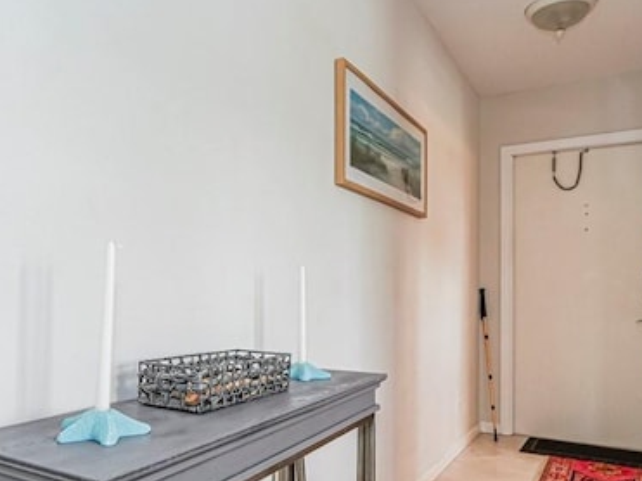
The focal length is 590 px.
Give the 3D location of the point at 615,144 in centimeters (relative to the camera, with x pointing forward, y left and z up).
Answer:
(417, -188, 60)

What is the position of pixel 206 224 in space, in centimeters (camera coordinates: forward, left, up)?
(144, 29, 4)

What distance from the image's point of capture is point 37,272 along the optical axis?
97 centimetres

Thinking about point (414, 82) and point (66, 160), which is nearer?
point (66, 160)

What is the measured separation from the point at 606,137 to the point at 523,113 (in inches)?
21.8

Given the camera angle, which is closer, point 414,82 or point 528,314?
point 414,82

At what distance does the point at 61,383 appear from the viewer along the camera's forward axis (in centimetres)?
101

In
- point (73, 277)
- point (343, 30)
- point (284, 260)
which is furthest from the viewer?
point (343, 30)

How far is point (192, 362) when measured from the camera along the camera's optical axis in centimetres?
122

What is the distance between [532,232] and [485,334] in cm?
79

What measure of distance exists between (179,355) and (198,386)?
0.28m

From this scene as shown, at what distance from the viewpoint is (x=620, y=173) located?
4173mm

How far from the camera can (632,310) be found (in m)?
4.08

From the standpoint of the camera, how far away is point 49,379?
98cm

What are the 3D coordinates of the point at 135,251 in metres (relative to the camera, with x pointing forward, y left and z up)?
(1.20, 0.39, -0.02)

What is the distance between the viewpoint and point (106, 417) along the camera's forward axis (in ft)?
2.73

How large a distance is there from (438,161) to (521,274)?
1330mm

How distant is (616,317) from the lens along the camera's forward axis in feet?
13.5

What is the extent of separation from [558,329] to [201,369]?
367cm

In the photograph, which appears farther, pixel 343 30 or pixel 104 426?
pixel 343 30

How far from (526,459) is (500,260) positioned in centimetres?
140

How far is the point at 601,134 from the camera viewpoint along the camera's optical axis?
13.8 feet

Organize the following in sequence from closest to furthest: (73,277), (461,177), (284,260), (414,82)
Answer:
(73,277)
(284,260)
(414,82)
(461,177)
